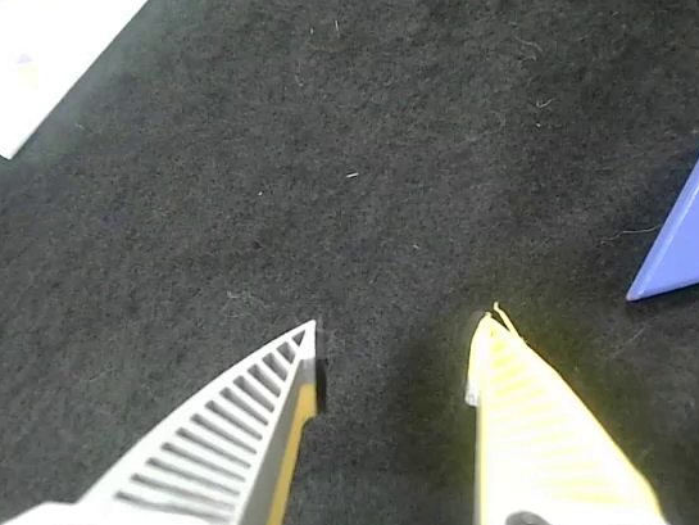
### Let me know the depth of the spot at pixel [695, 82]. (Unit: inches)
5.9 in.

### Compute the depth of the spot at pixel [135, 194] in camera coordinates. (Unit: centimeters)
16.7 cm.

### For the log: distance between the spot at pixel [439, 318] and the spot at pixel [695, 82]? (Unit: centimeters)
9.1 cm.

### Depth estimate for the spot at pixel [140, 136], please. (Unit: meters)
0.171 m.

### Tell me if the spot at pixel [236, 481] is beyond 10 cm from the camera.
Nope.

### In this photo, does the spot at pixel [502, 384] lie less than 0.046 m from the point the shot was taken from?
Nope.

